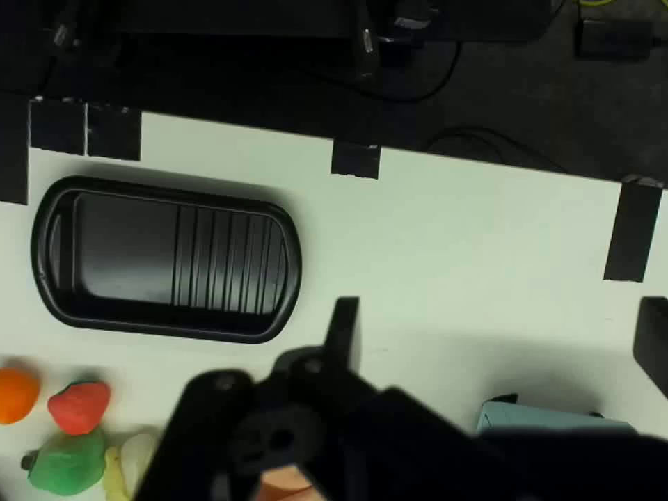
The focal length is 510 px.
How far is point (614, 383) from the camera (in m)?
0.635
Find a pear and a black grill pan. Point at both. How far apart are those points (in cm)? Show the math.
Pear: pixel (69, 465), depth ≈ 52.5 cm
Black grill pan: pixel (164, 259), depth ≈ 53.5 cm
Difference in the image plane ≈ 23.1 cm
Depth difference = 53.5 − 52.5 = 1.0 cm
Straight-line distance = √(difference in the image plane² + depth difference²) = √(23.1² + 1.0²) = 23.1 cm
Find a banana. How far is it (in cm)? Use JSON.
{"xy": [114, 475], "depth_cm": 54.4}
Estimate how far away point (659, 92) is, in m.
1.398
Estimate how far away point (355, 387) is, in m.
0.105
